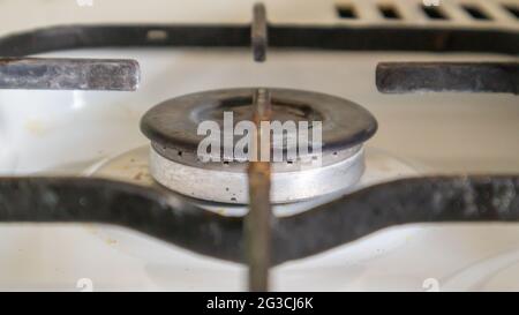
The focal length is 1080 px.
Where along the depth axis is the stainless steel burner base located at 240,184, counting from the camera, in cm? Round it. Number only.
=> 34
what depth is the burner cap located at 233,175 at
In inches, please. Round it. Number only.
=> 13
